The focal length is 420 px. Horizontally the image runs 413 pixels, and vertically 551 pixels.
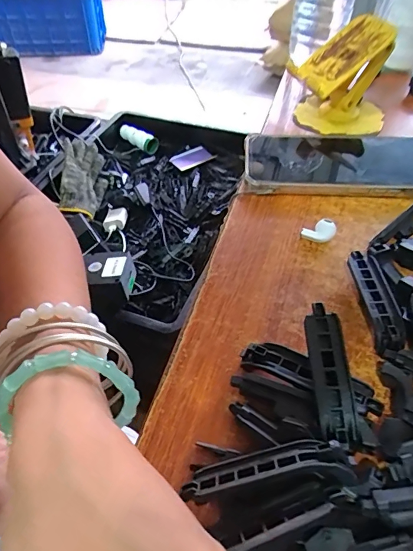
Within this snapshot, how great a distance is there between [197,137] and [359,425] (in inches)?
36.95

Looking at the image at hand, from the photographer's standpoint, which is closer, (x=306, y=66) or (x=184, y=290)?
(x=306, y=66)

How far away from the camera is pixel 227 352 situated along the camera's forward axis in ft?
0.837

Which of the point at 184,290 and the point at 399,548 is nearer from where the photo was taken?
the point at 399,548

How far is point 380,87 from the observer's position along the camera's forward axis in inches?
21.50

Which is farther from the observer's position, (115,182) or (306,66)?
(115,182)

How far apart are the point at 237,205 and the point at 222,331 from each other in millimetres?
127

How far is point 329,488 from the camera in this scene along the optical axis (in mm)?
181

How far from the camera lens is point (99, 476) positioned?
0.390ft

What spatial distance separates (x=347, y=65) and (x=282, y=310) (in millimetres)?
259

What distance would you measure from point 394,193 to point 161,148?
808 mm

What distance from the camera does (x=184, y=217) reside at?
86.6 centimetres

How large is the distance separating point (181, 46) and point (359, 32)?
2.044 meters

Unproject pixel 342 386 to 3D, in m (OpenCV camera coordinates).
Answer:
(0.067, 0.055, 0.212)

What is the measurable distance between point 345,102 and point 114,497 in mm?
429

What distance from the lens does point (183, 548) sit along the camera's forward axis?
11.2 cm

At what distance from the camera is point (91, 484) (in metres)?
0.116

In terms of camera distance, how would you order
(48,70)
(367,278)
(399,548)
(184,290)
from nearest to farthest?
(399,548)
(367,278)
(184,290)
(48,70)

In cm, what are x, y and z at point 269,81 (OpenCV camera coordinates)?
(28.1, -86.2, 187.5)

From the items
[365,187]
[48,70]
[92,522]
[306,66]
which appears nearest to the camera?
[92,522]

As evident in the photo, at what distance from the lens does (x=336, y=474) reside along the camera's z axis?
0.599 feet

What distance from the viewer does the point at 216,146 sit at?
3.350ft

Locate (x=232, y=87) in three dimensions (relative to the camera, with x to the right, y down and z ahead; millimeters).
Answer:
(124, -893, 2001)
